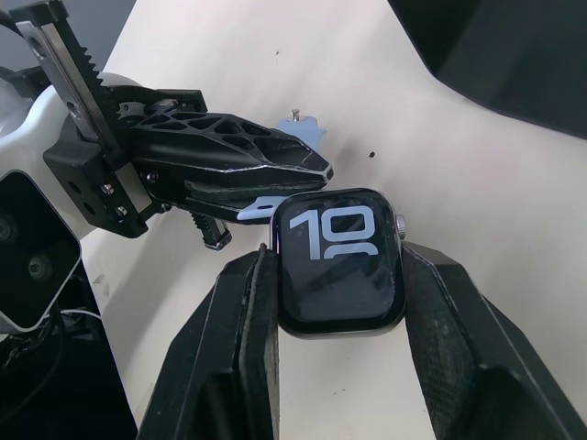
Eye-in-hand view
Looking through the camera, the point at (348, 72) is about 0.205 meters away.
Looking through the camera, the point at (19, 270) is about 0.124 meters away.
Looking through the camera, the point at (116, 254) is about 0.320 meters away.
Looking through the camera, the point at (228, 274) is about 0.081 meters away.
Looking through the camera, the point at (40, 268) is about 0.130 meters away.
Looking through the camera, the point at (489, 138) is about 0.145 meters away.
